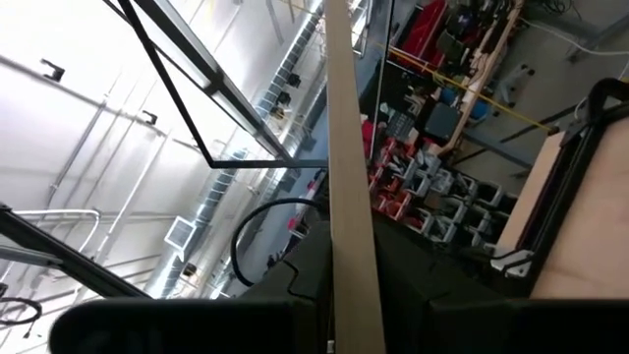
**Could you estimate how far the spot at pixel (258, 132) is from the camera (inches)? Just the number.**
128.0

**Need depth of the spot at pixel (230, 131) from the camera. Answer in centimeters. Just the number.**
405.5

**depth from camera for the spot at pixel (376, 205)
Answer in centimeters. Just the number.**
223.8

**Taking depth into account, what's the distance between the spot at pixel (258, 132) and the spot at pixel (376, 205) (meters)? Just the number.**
1.577

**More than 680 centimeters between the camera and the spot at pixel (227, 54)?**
No.

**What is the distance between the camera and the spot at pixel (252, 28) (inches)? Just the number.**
135.1

